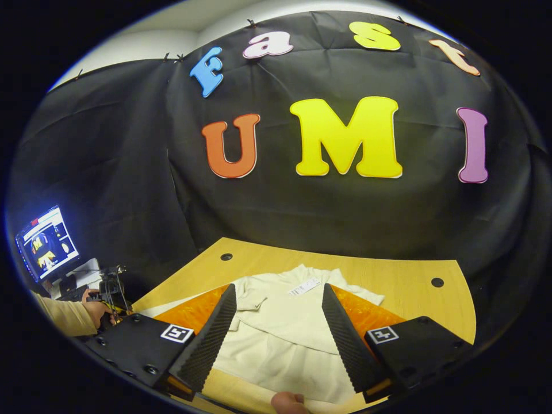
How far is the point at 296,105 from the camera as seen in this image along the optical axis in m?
0.56

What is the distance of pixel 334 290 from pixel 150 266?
3.811ft

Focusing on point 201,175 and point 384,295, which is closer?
point 384,295

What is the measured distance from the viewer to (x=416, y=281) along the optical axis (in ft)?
1.47

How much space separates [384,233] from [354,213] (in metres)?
0.15

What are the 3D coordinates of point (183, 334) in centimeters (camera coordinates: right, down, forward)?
(-4.7, 7.1, 6.2)

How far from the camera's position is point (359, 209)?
0.60m

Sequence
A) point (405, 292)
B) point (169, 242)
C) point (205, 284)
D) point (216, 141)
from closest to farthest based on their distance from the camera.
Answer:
point (405, 292), point (205, 284), point (216, 141), point (169, 242)

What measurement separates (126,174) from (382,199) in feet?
3.84

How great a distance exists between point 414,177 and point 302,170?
1.293ft

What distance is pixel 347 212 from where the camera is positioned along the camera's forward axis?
2.062ft

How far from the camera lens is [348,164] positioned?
1.839 ft

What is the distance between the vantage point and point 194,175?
905mm

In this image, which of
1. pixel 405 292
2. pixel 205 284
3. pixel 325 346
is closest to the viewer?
pixel 325 346

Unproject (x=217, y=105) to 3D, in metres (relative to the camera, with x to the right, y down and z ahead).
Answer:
(-0.276, -0.536, 0.705)

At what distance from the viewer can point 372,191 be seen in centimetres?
55.3

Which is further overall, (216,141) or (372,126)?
(216,141)

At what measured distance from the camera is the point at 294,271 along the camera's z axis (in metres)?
0.63

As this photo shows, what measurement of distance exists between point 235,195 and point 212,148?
0.29 meters

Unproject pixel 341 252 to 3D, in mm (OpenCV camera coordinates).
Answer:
(269, 214, 707)

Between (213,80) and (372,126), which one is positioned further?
(213,80)

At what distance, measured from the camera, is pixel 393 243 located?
584mm

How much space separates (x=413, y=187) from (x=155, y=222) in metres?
1.21
